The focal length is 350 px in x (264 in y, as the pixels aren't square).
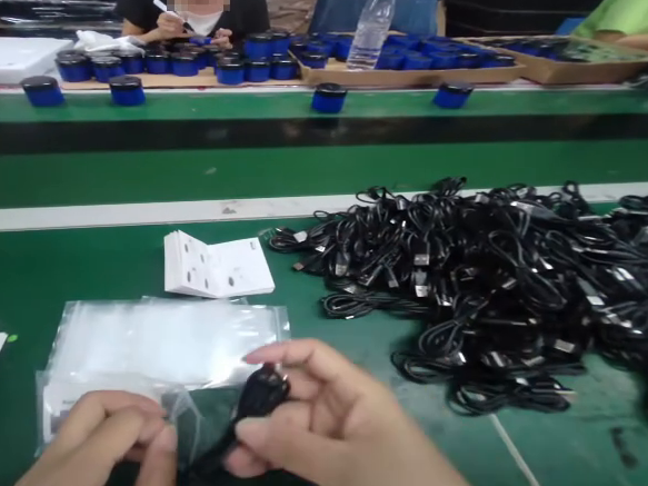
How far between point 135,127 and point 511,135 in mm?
1143

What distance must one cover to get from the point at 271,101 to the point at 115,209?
445 millimetres

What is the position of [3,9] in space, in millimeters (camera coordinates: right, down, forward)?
(-1986, -1927, 1511)

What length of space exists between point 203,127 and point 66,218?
2.381ft

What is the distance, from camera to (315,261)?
34.6 cm

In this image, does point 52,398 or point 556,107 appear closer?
point 52,398

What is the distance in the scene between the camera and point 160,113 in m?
0.566

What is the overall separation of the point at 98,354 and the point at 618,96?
1.236m

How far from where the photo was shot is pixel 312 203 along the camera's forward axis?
1.401 feet

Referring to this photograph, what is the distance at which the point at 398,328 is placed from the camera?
1.142 feet

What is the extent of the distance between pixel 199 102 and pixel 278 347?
593 millimetres

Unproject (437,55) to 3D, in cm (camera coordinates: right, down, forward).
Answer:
(25.7, -55.8, 77.4)

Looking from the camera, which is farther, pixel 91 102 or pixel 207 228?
pixel 91 102

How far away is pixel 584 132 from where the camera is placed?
1200 mm

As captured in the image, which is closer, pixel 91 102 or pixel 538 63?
pixel 91 102

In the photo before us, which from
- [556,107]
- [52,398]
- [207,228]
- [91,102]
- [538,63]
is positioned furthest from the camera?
[556,107]

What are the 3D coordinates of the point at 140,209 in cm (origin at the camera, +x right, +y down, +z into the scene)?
(-20.5, -4.6, 35.8)

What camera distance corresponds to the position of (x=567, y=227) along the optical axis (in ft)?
1.161

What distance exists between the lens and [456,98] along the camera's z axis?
724 millimetres

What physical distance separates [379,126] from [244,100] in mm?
553

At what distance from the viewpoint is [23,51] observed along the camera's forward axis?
0.539 meters

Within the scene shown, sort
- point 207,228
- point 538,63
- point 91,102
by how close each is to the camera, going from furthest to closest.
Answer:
point 538,63, point 91,102, point 207,228

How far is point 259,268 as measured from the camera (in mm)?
337
